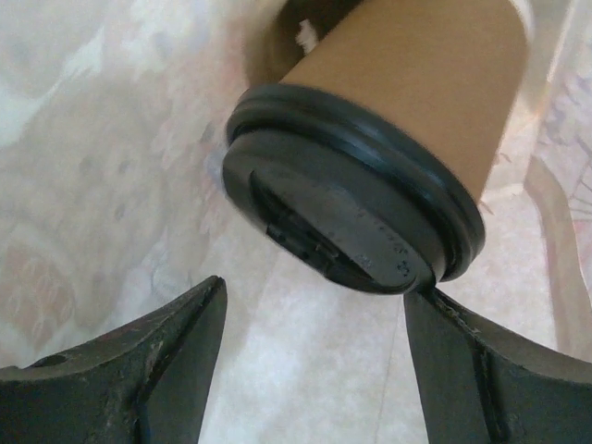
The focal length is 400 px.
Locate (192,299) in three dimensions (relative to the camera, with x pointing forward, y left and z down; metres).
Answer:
(0.115, 0.029, 0.022)

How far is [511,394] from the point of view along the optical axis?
6.2 cm

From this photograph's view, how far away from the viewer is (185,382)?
0.341ft

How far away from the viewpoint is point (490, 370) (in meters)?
0.071

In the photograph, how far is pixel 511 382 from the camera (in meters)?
0.063

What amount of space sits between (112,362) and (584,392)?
7.2 centimetres

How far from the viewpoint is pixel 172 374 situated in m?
0.095

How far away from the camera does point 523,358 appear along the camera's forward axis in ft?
0.230

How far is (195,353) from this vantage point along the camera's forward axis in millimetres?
113

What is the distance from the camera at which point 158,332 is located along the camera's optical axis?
90 millimetres

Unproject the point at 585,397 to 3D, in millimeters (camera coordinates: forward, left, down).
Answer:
(45, -35, 21)

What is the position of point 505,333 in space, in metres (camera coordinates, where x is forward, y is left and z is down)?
(0.087, -0.048, 0.025)

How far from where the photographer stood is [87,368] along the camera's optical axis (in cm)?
6.7
